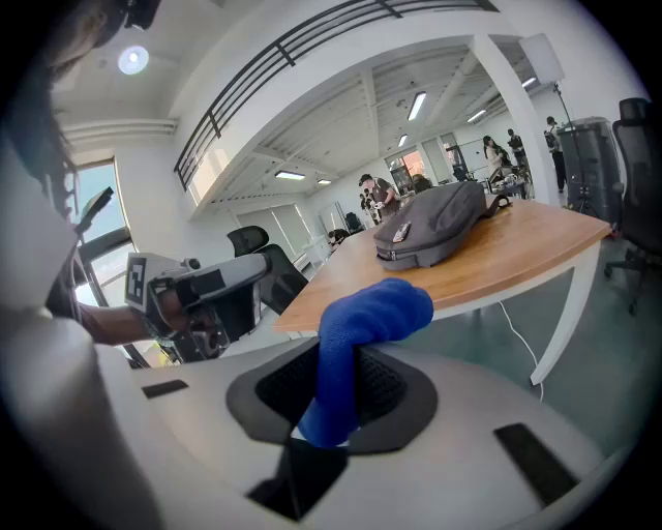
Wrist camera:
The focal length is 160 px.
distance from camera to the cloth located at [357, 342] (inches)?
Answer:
About 3.5 inches from the camera.
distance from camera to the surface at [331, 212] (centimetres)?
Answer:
580.3 centimetres.
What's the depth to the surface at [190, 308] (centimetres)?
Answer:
Roughly 13.3 centimetres from the viewpoint.
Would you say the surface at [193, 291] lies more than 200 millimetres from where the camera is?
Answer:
No.
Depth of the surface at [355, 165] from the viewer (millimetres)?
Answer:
I'd estimate 5130 millimetres.
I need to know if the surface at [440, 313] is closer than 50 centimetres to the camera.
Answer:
Yes.
